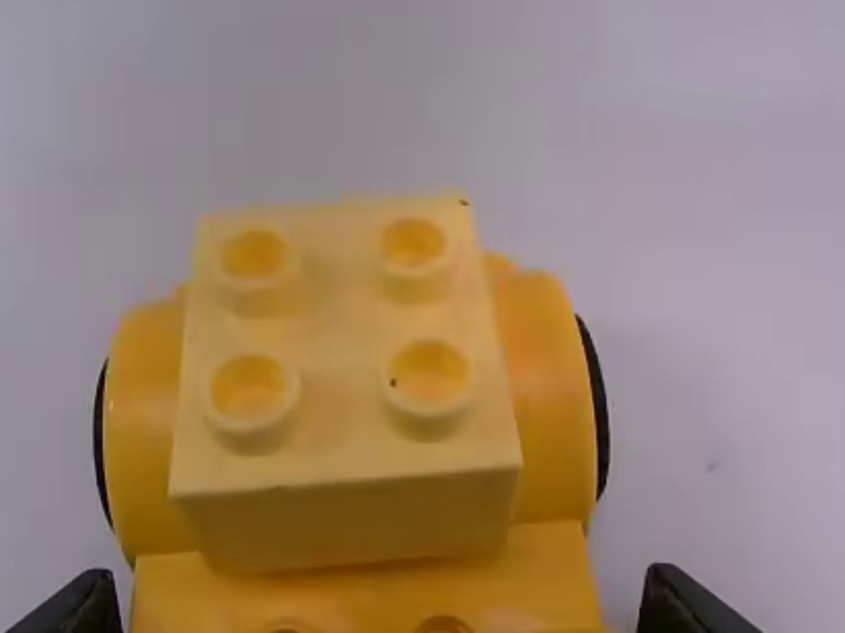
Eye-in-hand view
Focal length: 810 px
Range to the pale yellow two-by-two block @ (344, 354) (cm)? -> 8.3 cm, roughly.
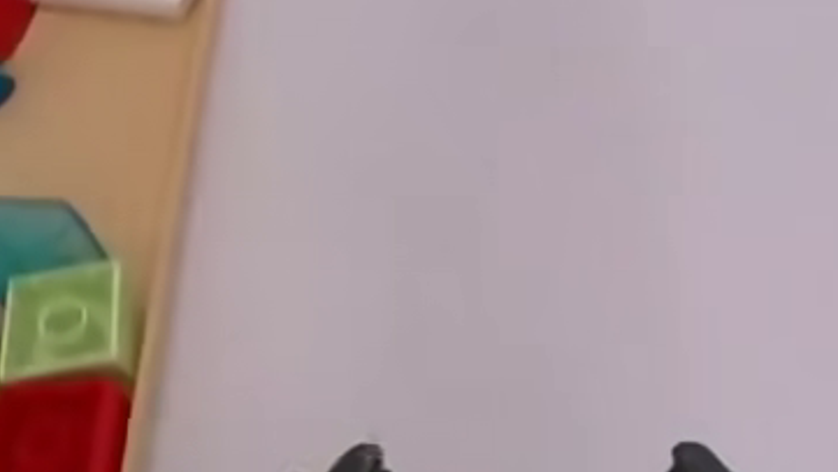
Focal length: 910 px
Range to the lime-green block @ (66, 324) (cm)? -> 25.6 cm, roughly.
